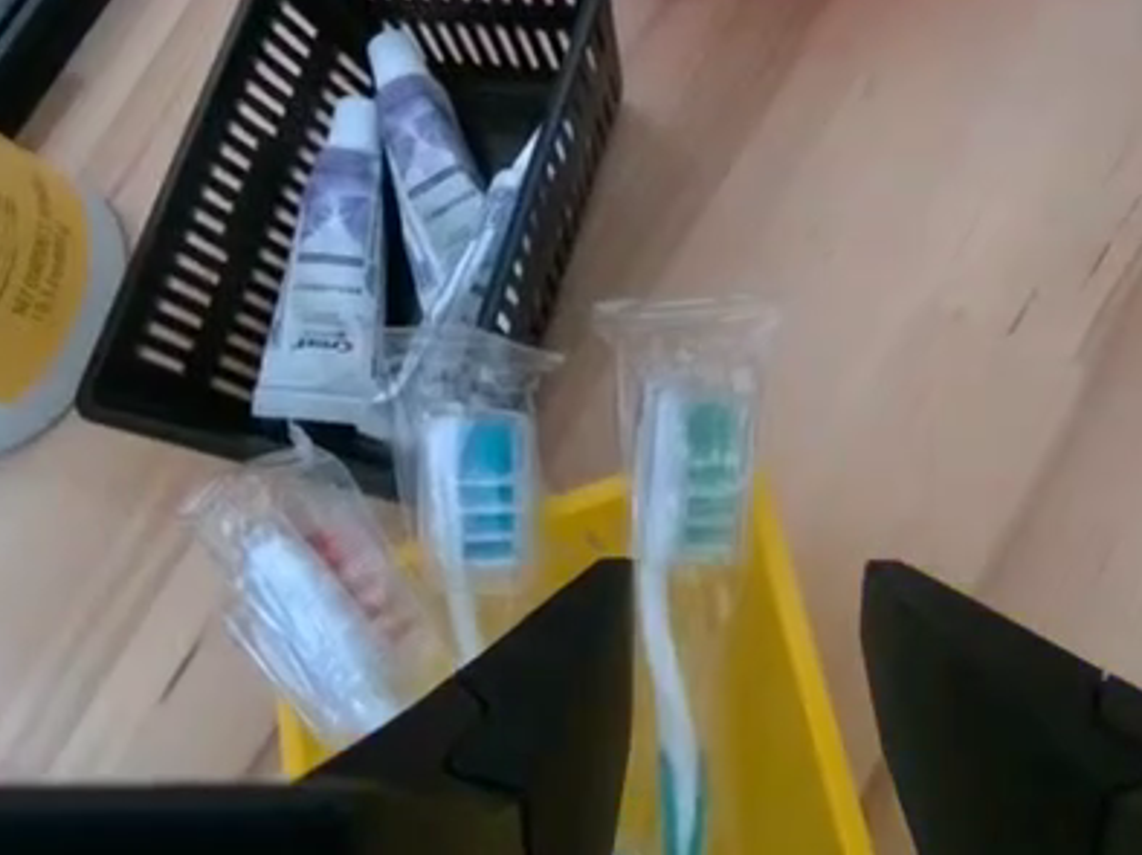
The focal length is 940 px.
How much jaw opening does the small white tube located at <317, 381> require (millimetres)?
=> 27
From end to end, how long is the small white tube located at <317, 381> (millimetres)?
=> 97
